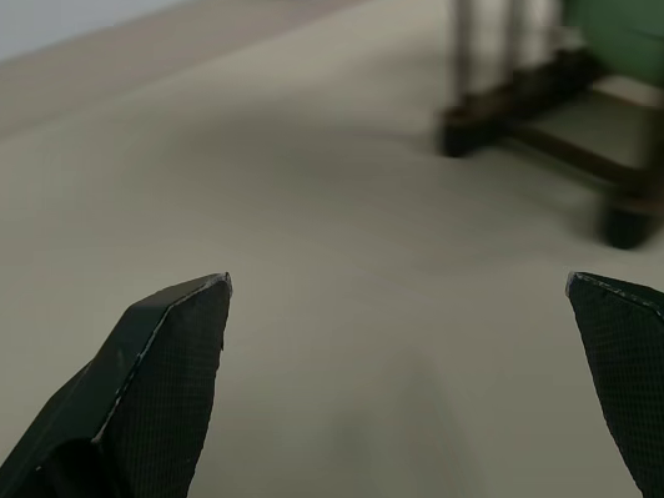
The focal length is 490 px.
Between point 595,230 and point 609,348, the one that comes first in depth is point 609,348.
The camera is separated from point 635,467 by 7.7 centimeters.
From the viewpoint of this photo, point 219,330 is 9.6 centimeters away.
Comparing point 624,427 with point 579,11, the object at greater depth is point 579,11.
